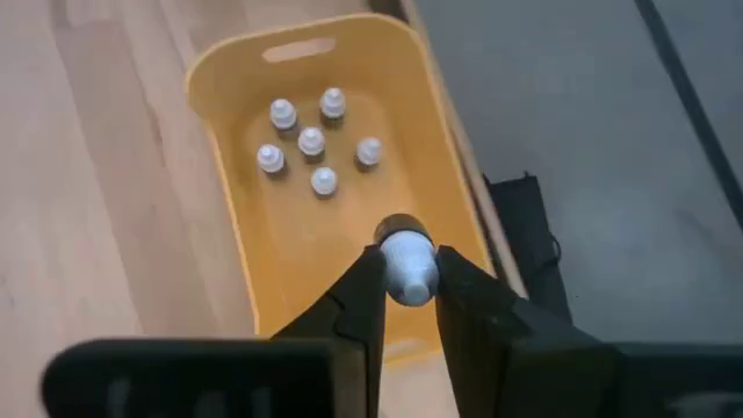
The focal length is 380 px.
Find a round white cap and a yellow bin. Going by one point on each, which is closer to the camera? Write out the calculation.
Round white cap: pixel (282, 108), depth ≈ 25.6 cm
Yellow bin: pixel (303, 233), depth ≈ 28.5 cm
Comparison: 25.6 < 28.5
Closer: round white cap
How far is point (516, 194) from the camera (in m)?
0.675
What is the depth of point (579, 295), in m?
1.169
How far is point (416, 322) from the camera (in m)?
0.268
